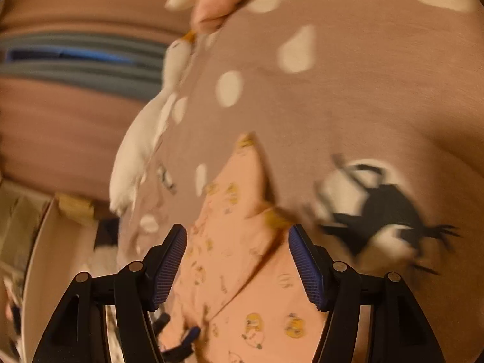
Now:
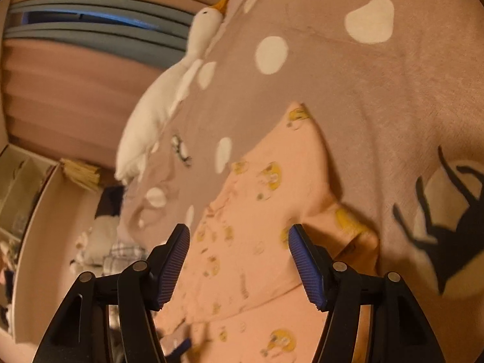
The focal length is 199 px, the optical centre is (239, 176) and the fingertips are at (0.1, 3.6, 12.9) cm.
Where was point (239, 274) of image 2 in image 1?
[219, 276]
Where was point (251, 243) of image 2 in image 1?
[224, 249]
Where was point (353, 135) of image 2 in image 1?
[283, 154]
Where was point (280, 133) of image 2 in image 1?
[235, 158]
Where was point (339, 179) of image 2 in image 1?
[274, 189]
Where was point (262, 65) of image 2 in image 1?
[222, 99]
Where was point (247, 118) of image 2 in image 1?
[215, 147]
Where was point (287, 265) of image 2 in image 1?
[247, 260]
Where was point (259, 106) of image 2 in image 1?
[223, 136]
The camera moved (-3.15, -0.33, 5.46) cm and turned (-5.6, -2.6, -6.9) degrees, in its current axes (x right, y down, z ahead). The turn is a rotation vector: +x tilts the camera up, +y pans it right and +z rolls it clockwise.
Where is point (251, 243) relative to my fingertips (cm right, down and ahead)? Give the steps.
In image 1: (224, 249)
Lens distortion: too large to triangulate
Depth ≈ 20.9 cm
Right of the camera ≈ 1.4 cm
Down from the camera ≈ 7.3 cm
From the fingertips = (right, down, depth) - fingertips = (1.4, 7.3, 20.9) - (0.1, 3.6, 12.9) = (1.3, 3.7, 8.0) cm
Between the fingers? no
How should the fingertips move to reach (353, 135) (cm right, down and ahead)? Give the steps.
In image 1: (283, 154)
Lens distortion: too large to triangulate
Depth ≈ 12.7 cm
Right of the camera ≈ 8.5 cm
Down from the camera ≈ -3.1 cm
From the fingertips = (right, down, depth) - fingertips = (8.5, -3.1, 12.7) - (0.1, 3.6, 12.9) = (8.4, -6.7, -0.2) cm
Between the fingers? no
